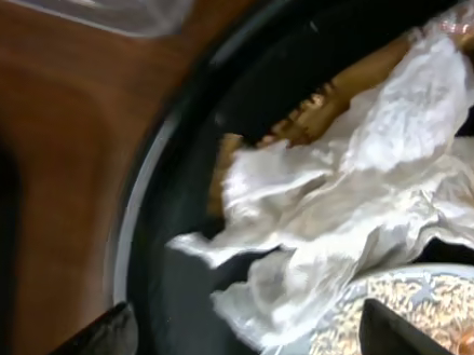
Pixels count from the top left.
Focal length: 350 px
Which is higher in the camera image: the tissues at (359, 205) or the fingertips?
the tissues at (359, 205)

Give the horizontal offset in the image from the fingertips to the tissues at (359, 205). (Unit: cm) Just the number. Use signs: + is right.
+4.2

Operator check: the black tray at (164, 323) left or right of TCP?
left

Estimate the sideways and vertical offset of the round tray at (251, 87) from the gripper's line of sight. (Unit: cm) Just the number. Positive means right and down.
(+0.0, -4.6)

